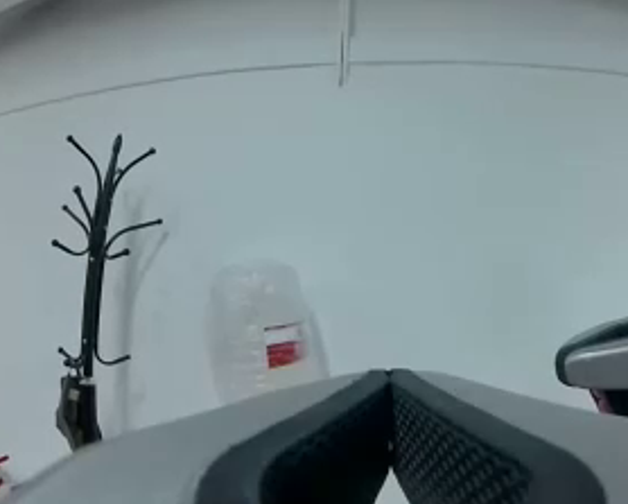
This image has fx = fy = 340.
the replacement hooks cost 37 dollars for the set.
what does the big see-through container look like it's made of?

clear plastic

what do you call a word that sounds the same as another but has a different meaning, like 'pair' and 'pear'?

it's called a homophone.

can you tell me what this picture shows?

a gripper's dark jaws in front of a pale wall, with a black coat rack on the left and a big clear bottle with a red and white label near the middle.

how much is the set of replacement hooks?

37 dollars

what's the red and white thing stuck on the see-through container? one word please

label

What is the direct line distance between the coat rack at 93,283 and pixel 159,236?

Around 307 mm, point to point.

